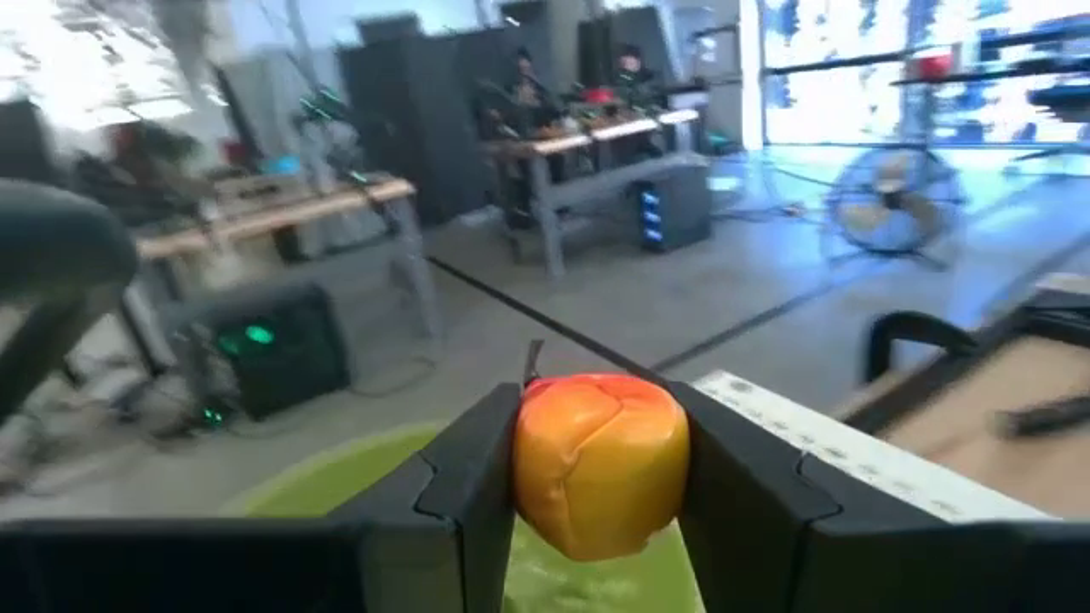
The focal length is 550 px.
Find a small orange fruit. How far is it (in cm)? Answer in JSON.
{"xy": [600, 460], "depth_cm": 8.0}
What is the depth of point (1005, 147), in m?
3.67
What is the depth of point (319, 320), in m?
2.71
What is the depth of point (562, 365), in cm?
260.1
